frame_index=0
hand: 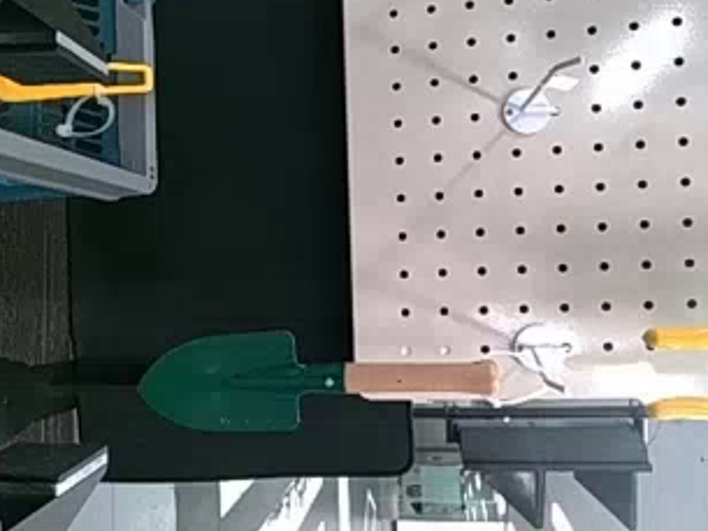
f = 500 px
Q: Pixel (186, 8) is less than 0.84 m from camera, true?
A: yes
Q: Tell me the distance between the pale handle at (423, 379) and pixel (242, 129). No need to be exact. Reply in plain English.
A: Somewhere around 0.26 m.
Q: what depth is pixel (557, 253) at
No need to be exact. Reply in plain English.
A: It's roughly 0.37 m from the lens.
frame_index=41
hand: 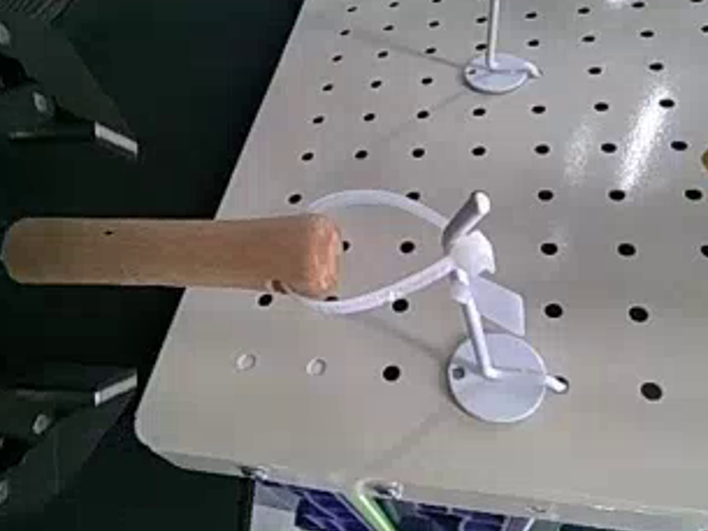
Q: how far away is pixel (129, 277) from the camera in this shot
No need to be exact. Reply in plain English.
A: Roughly 0.12 m from the viewpoint.
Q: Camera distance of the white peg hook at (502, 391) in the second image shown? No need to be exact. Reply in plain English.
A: Its depth is about 0.17 m.
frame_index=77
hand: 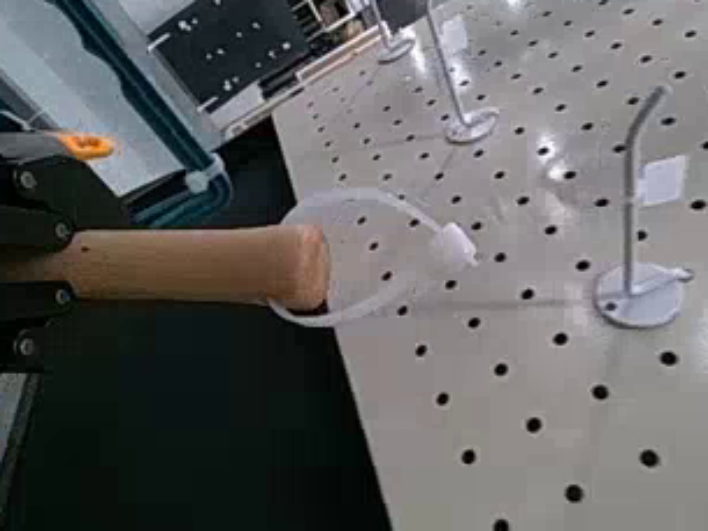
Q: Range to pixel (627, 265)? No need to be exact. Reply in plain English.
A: Looks like 0.20 m.
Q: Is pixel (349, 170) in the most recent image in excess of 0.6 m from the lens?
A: no
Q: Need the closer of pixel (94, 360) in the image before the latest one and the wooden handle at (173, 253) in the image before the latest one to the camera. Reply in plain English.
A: Should be the wooden handle at (173, 253) in the image before the latest one.
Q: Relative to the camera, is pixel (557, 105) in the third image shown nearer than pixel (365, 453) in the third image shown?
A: no
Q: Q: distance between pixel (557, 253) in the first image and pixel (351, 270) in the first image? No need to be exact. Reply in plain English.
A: Roughly 0.16 m in a straight line.
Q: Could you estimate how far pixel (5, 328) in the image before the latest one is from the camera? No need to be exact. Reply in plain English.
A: About 0.26 m.
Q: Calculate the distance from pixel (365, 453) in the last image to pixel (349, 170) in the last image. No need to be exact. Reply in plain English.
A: They're about 0.21 m apart.
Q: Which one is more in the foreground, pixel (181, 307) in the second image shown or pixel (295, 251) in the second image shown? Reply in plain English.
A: Pixel (295, 251) in the second image shown, I think.
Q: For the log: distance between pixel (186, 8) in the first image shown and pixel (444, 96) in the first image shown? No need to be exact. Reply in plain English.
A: roughly 0.24 m
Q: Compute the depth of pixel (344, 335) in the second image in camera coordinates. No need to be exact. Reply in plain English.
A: Around 0.20 m.
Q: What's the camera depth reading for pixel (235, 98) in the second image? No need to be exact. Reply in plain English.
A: Depth: 0.34 m.
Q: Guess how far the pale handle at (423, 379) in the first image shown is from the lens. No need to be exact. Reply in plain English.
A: Roughly 0.29 m from the viewpoint.
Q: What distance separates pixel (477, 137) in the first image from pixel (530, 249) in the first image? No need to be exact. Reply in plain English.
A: I'd say 0.09 m.
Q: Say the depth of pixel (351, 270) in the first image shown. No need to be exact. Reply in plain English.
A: I'd say 0.41 m.
